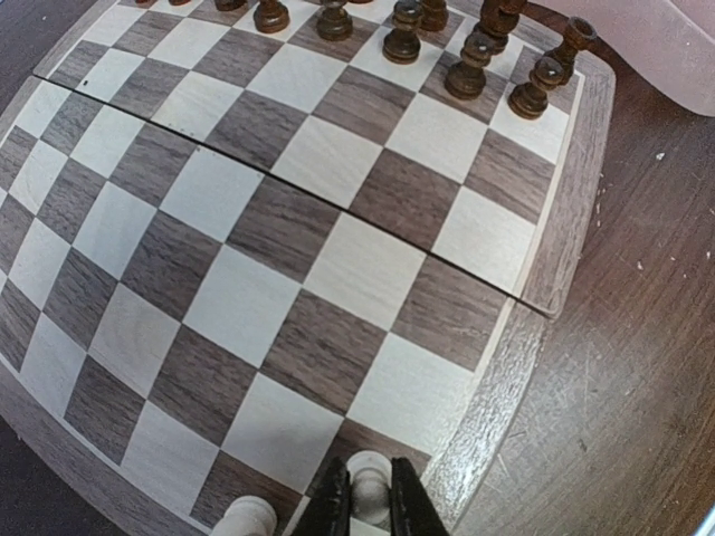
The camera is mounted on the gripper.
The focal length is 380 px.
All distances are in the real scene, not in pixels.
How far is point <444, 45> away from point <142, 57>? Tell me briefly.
The distance of point <444, 45> from point <142, 57> is about 0.139 meters.
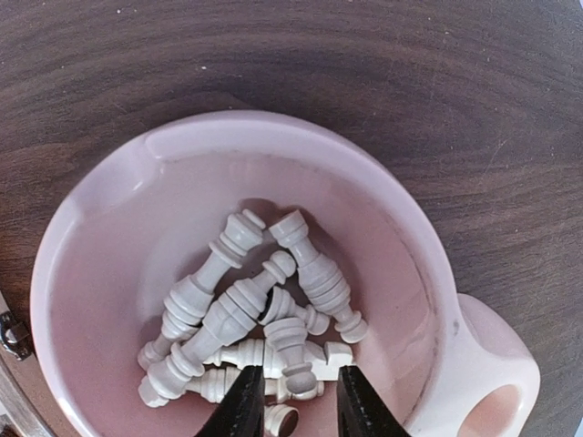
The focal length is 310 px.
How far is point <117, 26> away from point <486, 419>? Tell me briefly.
The distance of point <117, 26> from point <486, 419> is about 0.252 meters.
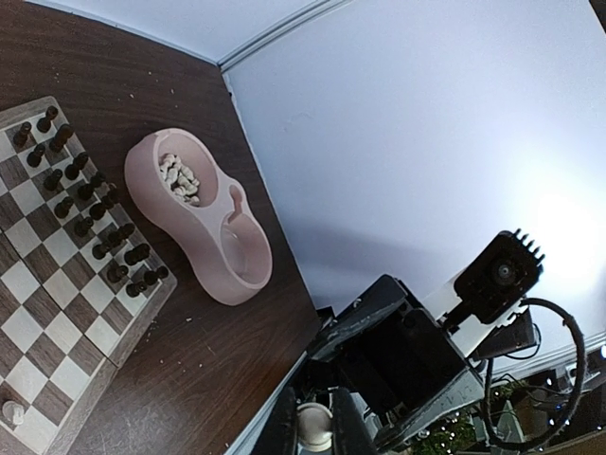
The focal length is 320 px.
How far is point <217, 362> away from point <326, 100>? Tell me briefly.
The distance of point <217, 362> from point <326, 100> is about 0.609 meters.
